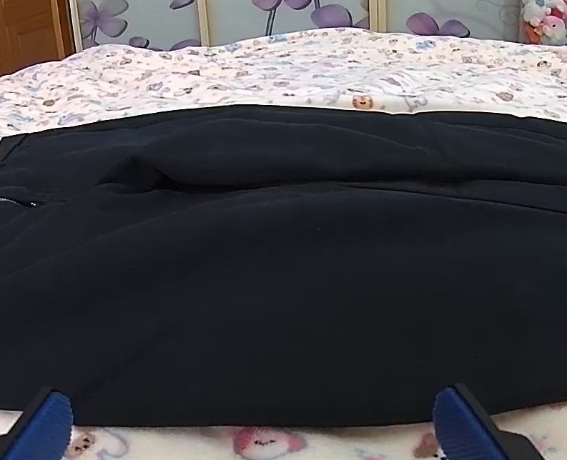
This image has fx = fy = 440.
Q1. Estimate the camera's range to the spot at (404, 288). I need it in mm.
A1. About 201 mm from the camera.

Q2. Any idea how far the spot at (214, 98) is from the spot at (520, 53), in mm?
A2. Roughly 817 mm in a straight line.

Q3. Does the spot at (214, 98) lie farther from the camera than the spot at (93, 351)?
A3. yes

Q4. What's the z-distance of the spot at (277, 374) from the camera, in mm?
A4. The spot at (277, 374) sits about 162 mm away.

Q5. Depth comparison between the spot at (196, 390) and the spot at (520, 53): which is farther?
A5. The spot at (520, 53) is further.

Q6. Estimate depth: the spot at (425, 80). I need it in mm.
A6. About 710 mm from the camera.

